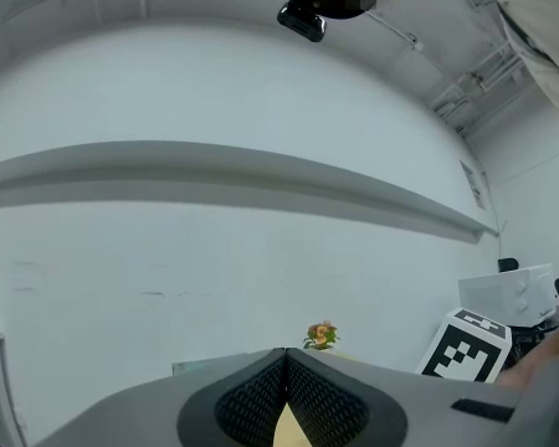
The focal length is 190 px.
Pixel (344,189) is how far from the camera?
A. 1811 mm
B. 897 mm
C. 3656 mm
B

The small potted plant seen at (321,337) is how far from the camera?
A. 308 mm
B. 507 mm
B

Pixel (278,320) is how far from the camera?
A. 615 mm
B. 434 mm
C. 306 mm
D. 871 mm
A

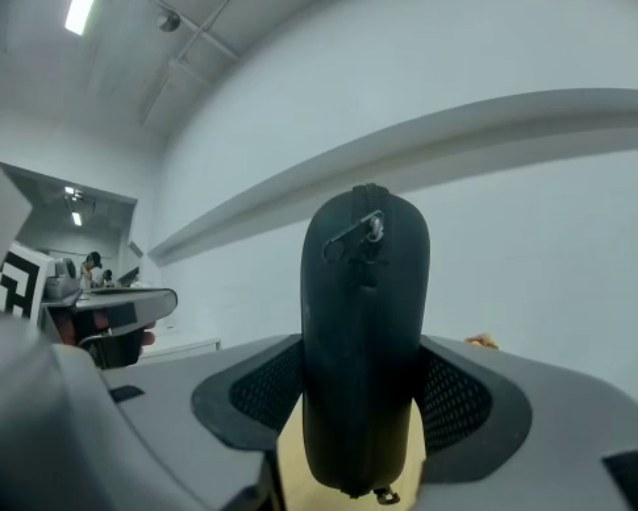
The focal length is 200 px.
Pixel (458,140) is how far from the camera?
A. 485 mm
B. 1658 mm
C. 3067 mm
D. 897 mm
A

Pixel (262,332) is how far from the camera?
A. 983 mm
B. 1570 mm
A

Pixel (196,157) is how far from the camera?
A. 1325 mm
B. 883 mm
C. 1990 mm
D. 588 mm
A

